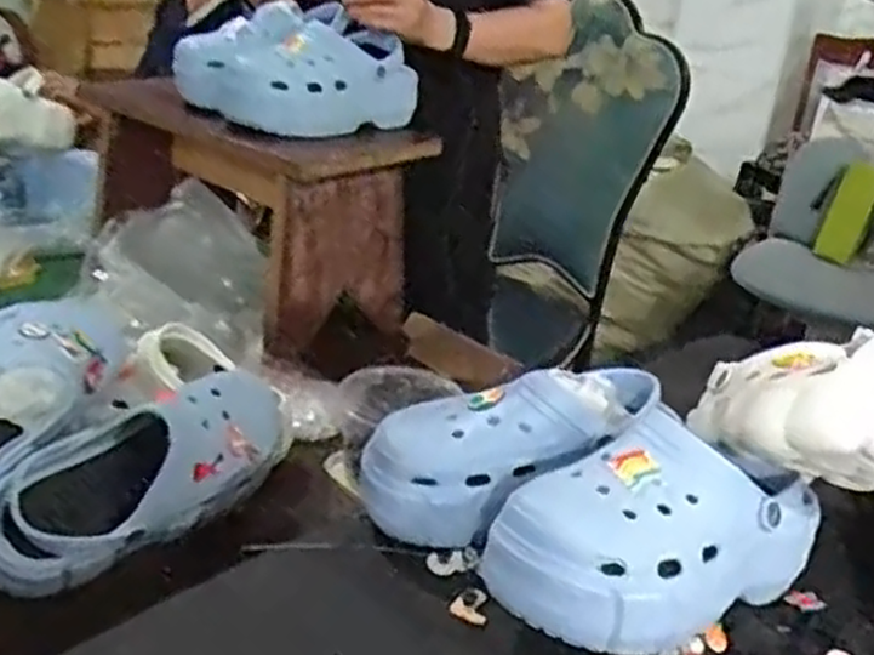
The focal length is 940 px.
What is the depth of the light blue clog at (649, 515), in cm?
63.0
